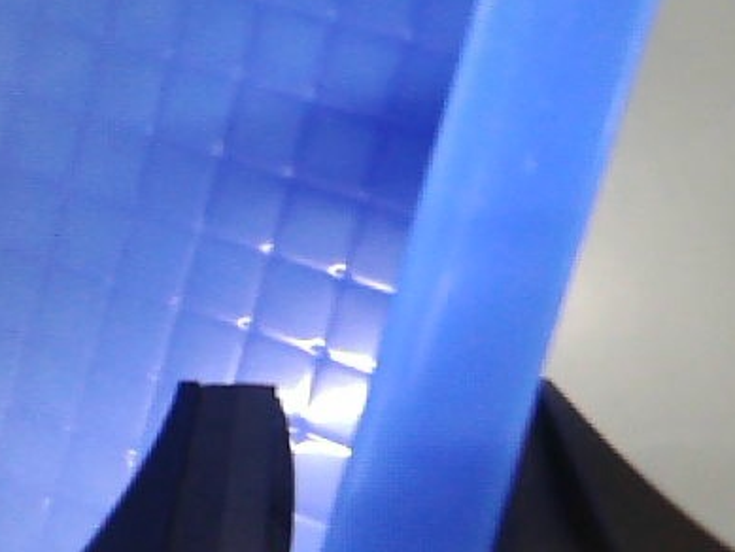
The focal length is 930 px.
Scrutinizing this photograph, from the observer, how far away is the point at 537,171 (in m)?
0.09

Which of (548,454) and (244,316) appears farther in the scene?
(244,316)

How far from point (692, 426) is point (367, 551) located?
0.99 m

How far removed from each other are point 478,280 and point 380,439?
0.02 m

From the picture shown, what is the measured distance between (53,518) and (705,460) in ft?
2.86

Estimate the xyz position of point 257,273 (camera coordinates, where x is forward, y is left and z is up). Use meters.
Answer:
(0.253, 0.030, 0.001)

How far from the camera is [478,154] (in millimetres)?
86

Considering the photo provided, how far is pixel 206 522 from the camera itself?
9.0cm

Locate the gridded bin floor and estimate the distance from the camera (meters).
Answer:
(38, 146), 0.247 meters

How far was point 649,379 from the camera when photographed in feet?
3.34

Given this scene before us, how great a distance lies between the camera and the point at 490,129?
8.6 centimetres

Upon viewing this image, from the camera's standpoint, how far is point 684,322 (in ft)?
3.32

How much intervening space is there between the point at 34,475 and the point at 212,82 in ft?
0.40

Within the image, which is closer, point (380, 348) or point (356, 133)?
point (380, 348)

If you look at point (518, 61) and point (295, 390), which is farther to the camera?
point (295, 390)

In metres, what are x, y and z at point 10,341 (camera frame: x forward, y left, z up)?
(0.251, 0.095, -0.017)

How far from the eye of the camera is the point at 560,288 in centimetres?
8.8

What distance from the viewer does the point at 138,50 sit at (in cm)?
25.2
